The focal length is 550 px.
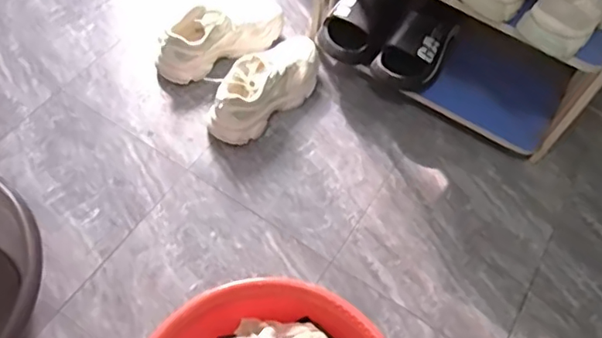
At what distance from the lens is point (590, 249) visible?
97.5 centimetres

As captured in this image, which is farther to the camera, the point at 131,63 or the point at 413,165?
the point at 131,63

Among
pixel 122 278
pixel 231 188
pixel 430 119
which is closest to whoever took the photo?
pixel 122 278

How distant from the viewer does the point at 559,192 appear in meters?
1.029

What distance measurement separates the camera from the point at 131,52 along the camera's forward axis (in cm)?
116.5

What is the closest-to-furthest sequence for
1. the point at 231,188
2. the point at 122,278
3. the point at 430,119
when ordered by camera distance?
the point at 122,278 < the point at 231,188 < the point at 430,119

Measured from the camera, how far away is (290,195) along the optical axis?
0.985 metres

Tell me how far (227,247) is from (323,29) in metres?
0.455

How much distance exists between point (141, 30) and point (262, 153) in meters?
0.427

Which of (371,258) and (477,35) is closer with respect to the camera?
(371,258)

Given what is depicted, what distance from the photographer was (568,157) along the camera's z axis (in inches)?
42.14

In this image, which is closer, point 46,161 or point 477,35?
point 46,161

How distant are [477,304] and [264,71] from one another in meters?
0.553

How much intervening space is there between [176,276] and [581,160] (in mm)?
793

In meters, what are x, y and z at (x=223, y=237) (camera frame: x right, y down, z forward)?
(-0.130, 0.116, 0.940)

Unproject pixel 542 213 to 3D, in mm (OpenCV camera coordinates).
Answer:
(441, 81, 1002)

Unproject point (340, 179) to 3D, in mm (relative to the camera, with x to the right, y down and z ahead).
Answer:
(71, 18, 1005)

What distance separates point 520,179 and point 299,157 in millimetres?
419

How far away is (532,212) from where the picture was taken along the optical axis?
3.289ft

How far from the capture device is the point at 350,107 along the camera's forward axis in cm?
109.6

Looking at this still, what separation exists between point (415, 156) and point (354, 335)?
402mm

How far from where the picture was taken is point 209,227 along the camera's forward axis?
94.7 centimetres

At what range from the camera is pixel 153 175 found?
0.992m
